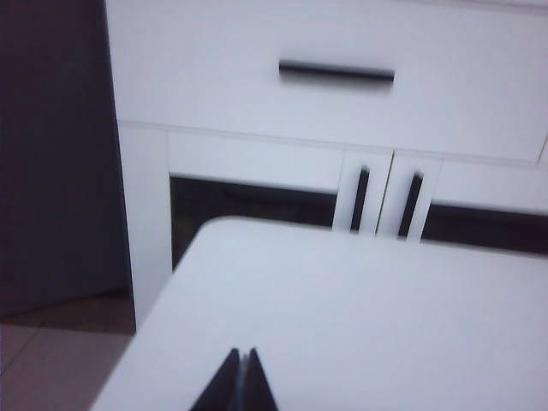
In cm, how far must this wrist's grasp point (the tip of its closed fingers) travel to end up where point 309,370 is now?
26.2

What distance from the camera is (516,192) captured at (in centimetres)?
57.1

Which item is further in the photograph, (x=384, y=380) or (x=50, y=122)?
(x=50, y=122)

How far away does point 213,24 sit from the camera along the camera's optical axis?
49.5 cm

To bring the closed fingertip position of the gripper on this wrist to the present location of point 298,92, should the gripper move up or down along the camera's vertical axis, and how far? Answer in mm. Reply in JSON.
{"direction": "up", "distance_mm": 192}

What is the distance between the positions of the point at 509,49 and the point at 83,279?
4.121 feet

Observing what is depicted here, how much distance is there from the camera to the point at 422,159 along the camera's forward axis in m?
0.558

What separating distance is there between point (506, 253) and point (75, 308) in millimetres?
1451

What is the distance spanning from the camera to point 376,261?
0.499 meters

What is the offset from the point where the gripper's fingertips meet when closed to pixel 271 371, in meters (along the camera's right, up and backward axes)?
(0.001, -0.101, -0.234)

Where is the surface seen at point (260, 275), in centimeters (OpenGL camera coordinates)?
(-2.4, -8.0, -45.1)

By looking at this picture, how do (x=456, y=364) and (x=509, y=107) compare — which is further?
(x=509, y=107)

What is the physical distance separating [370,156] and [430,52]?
5.96 inches

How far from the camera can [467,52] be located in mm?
494

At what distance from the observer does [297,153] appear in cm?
56.4

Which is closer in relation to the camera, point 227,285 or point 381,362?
point 381,362

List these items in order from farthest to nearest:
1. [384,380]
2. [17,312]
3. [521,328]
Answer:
[17,312] → [521,328] → [384,380]

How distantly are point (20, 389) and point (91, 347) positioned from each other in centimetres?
22.1

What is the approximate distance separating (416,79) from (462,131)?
10.0 centimetres

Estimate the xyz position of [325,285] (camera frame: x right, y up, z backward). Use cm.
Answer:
(5.1, -9.0, -44.3)

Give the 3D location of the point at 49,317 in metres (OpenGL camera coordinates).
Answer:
(-0.836, -0.399, -1.408)

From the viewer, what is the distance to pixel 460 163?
0.557 m

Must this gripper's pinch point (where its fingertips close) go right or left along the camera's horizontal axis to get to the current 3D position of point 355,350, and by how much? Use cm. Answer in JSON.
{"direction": "right", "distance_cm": 7.8}

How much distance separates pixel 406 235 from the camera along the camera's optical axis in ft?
1.968

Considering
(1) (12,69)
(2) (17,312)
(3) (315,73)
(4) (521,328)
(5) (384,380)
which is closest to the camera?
(5) (384,380)

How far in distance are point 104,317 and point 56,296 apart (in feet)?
0.697

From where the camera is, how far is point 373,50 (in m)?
0.499
